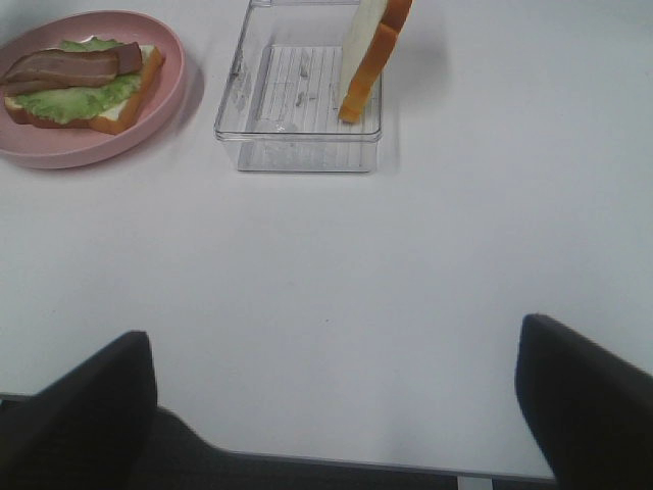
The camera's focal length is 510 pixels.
Operator: Would the sandwich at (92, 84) have to move leftward in the picture to reach its centre?
Robot: No
Operator: Reading the camera's view from left to right, is the gripper reached after the sandwich?
Robot: Yes
